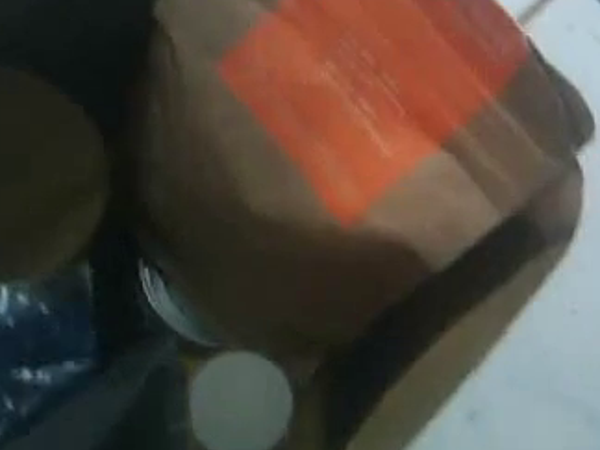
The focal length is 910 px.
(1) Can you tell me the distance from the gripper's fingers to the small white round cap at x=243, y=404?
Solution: Around 196 mm, I'd say.
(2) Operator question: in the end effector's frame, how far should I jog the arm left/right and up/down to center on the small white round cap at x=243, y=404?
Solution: You'd move 54 mm left and 106 mm down.
